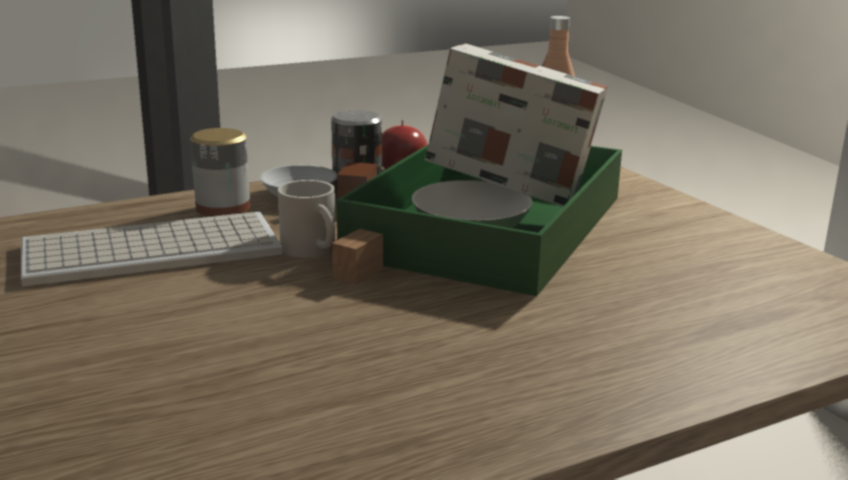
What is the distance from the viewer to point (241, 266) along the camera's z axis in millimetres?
1171

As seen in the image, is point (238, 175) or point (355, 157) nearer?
point (238, 175)

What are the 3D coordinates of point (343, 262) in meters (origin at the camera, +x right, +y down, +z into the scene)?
(-0.094, 0.026, 1.127)

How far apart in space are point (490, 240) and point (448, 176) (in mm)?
397

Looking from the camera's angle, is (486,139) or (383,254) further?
(486,139)

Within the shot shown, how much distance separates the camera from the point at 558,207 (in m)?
1.38

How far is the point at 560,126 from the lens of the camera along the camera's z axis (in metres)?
1.24

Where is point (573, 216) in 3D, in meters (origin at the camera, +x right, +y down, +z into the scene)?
(0.185, -0.029, 1.200)

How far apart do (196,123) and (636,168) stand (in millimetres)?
1855

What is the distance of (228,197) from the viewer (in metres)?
1.31

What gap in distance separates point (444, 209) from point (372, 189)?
4.73 inches

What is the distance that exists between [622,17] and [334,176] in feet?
15.24

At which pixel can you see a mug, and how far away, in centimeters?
[306, 218], 118.0 centimeters

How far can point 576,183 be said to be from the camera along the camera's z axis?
1.29 m

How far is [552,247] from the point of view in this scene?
1.13m

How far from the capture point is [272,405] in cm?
87.9

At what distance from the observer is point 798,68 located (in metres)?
4.36

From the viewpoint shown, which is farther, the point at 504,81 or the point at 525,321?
the point at 504,81
